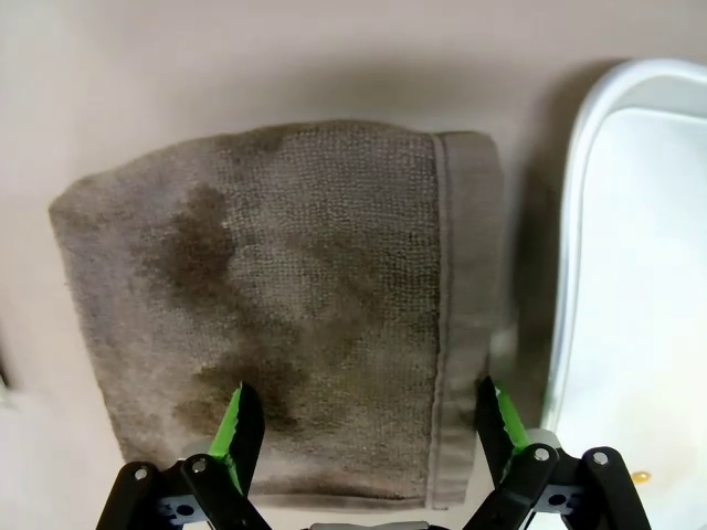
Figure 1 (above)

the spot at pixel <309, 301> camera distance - 137 mm.
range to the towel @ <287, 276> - 135 mm.
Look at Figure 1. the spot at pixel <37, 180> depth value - 138 mm.
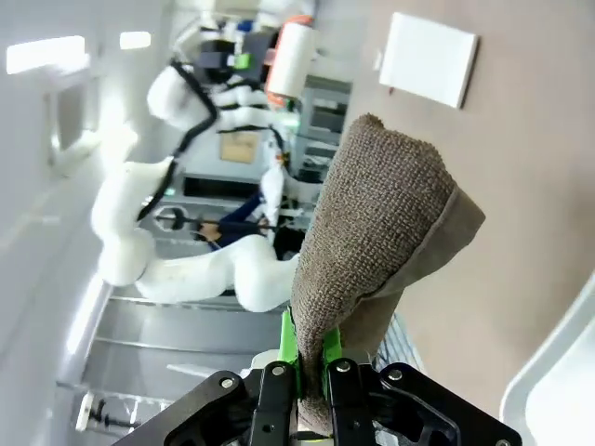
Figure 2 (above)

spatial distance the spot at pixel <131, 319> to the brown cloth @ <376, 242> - 3651 mm.
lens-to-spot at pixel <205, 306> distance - 3647 mm.
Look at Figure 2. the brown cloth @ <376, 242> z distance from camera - 108 mm.
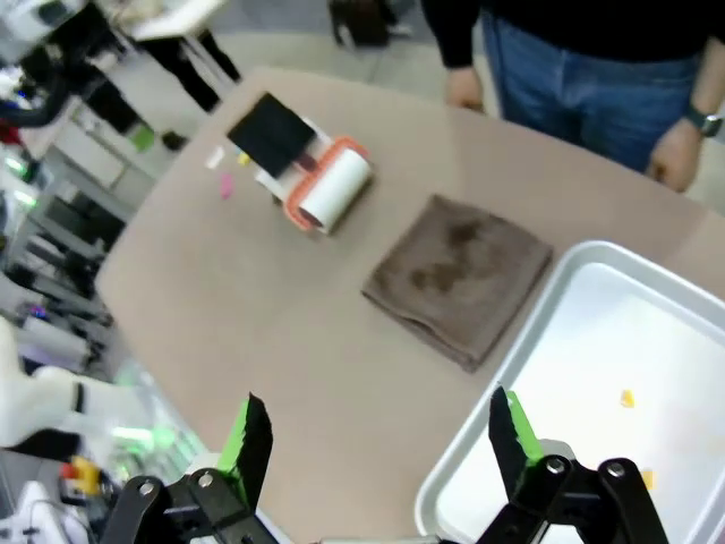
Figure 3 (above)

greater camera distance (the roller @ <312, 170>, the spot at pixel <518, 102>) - The spot at pixel <518, 102>.
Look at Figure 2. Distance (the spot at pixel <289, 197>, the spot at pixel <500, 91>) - 2207 mm.
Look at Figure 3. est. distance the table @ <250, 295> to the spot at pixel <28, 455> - 2008 mm.
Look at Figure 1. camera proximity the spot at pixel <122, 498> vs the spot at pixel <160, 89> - The spot at pixel <122, 498>.
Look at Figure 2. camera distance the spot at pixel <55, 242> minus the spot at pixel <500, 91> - 1994 mm.
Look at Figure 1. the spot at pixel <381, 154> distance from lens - 117 mm.
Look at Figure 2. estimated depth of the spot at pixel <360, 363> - 106 mm.
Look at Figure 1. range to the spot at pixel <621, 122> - 118 mm.
